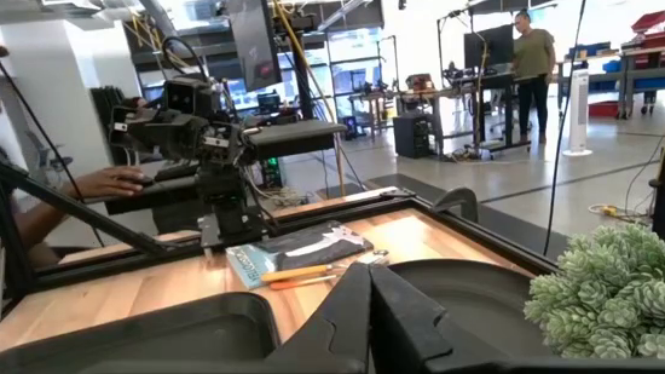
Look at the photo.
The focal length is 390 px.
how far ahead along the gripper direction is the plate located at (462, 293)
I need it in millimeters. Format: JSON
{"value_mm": 313}
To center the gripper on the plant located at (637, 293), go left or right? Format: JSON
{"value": "right"}
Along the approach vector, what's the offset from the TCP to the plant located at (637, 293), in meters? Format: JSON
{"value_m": 0.11}
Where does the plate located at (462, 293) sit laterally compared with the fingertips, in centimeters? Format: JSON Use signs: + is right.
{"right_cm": 15}
